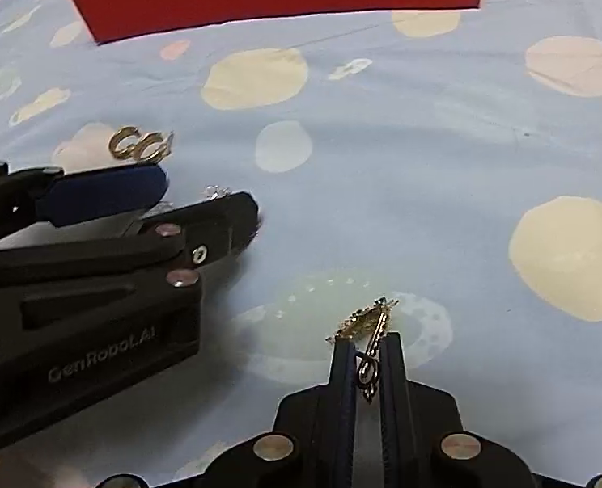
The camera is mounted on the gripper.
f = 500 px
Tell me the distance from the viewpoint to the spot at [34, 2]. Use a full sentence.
Seen from the camera, the spot at [34, 2] lies at a depth of 0.38 meters.
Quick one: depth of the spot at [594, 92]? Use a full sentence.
The photo places the spot at [594, 92] at a depth of 0.18 meters.
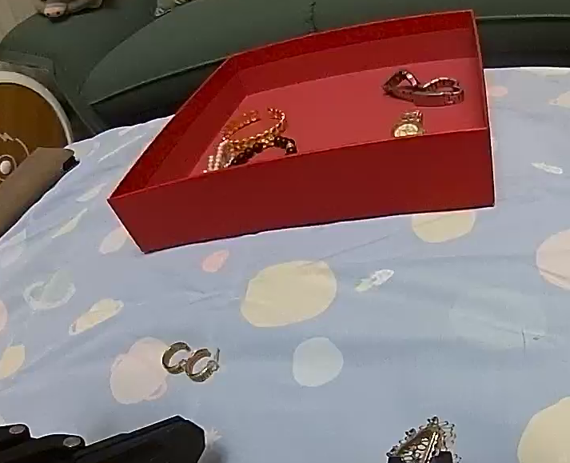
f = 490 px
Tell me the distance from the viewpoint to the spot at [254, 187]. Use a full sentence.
Seen from the camera, the spot at [254, 187] lies at a depth of 0.28 meters.
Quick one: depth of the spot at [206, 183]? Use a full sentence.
The photo places the spot at [206, 183] at a depth of 0.29 meters.
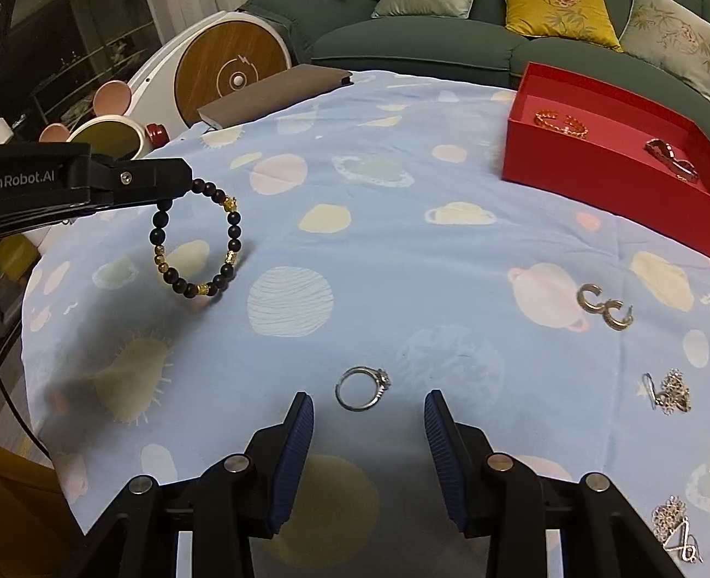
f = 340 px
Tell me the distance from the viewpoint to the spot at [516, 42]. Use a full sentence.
Seen from the camera, the spot at [516, 42] lies at a depth of 0.70 meters.
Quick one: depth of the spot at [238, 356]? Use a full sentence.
The photo places the spot at [238, 356] at a depth of 0.16 meters.
